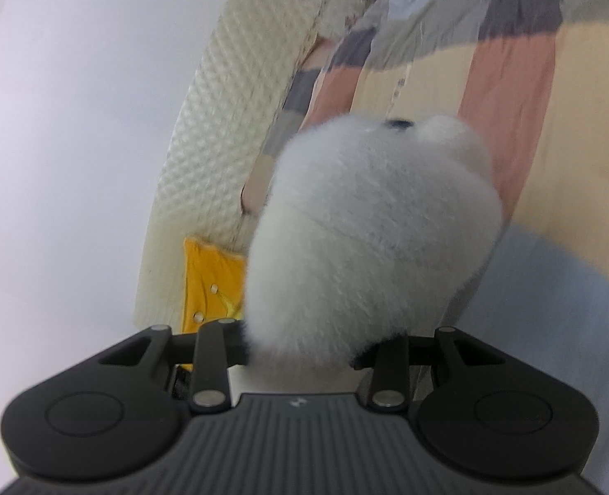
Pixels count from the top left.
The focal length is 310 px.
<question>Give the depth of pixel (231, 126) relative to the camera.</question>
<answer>104.1 cm</answer>
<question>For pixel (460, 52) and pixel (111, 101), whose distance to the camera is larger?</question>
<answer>pixel (111, 101)</answer>
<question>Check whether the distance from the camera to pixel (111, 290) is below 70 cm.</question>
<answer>no</answer>
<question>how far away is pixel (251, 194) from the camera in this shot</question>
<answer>106.5 cm</answer>
